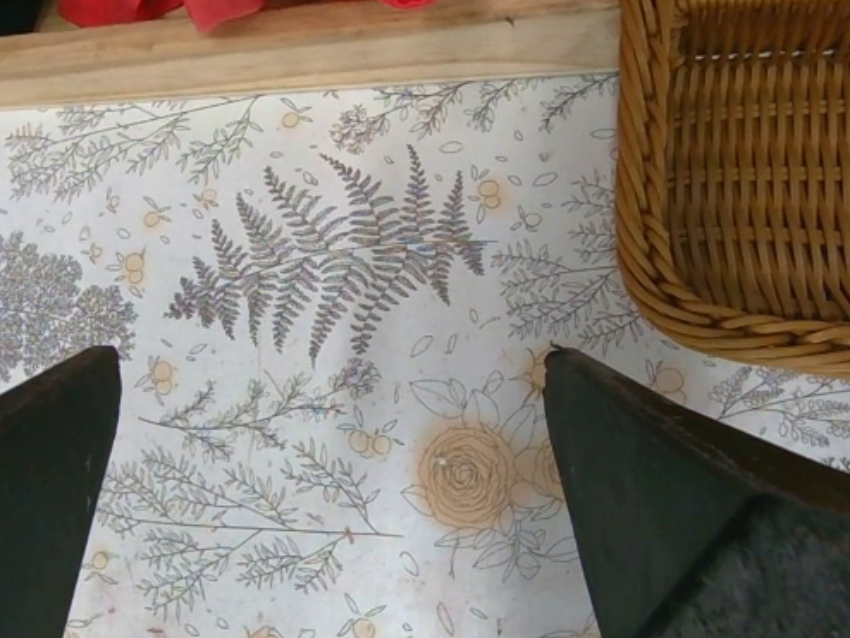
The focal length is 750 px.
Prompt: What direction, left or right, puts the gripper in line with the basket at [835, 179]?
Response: Right, judging by the image.

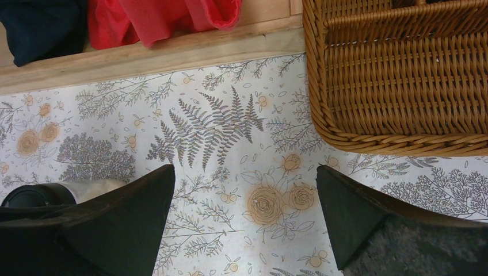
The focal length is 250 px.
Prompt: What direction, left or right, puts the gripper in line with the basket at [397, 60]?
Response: Right, judging by the image.

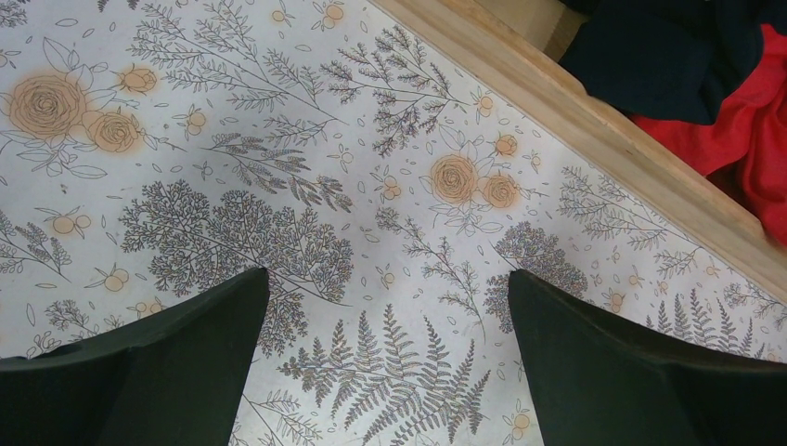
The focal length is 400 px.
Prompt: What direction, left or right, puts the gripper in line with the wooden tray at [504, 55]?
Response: Right, judging by the image.

